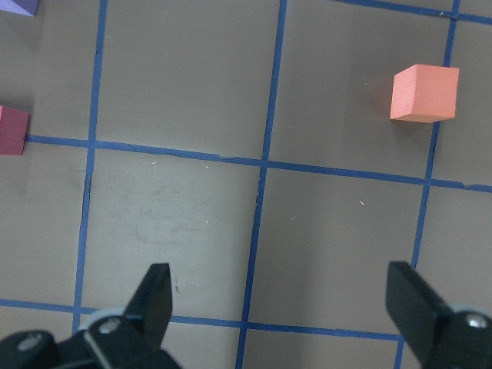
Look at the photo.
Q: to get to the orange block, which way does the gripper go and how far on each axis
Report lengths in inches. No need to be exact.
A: right 8 in; up 4 in; forward 13 in
